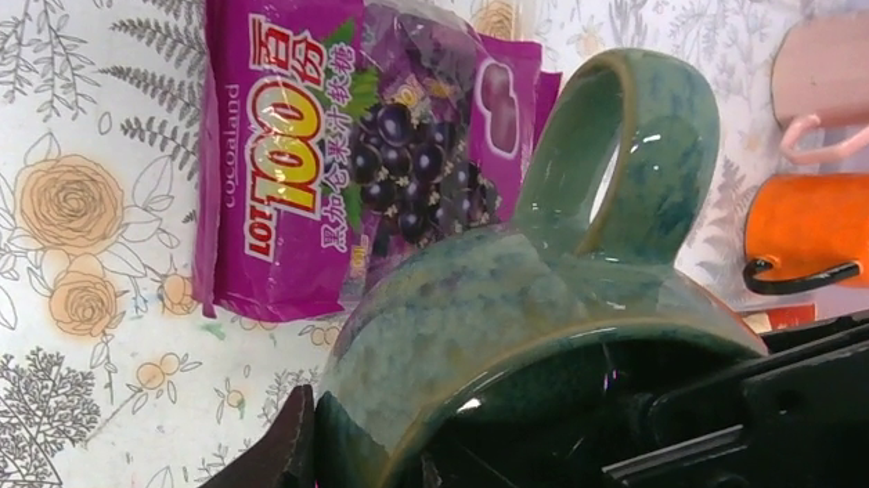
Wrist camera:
Q: Relative to the floral cloth at pixel (7, 371), is steering to the right a move away from or toward it?
A: Away from
Q: If a left-to-right scan line sweeps across the photo, does it pass the gripper before or after the orange mug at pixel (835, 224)?
A: Before
Q: To set a sponge in the same half of the image as the part of the floral cloth at pixel (7, 371), should the robot put it in the left or right half?
A: Left
Q: Would shifting the gripper slightly leftward, as seen by the camera, bring it nearer to the orange mug?
A: No
